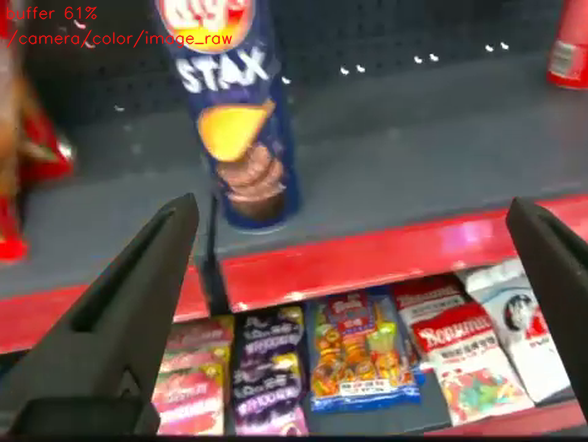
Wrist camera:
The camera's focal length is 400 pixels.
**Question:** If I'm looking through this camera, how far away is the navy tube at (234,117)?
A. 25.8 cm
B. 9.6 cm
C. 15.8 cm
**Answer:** A. 25.8 cm

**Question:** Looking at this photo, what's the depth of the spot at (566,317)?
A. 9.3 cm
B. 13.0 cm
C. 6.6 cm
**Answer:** A. 9.3 cm

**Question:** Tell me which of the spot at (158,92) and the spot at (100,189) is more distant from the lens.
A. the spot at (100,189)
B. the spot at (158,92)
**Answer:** B. the spot at (158,92)

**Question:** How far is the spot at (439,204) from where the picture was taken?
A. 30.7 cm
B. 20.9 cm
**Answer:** A. 30.7 cm

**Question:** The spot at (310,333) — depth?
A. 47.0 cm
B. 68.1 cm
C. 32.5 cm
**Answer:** B. 68.1 cm

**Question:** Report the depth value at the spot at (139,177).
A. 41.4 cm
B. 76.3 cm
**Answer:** A. 41.4 cm

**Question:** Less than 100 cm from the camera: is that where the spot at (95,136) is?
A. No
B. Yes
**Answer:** B. Yes

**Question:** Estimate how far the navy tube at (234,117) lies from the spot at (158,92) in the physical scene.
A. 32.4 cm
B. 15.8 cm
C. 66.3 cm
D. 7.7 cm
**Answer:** A. 32.4 cm

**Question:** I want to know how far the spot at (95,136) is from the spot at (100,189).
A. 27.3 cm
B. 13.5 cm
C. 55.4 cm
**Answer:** B. 13.5 cm

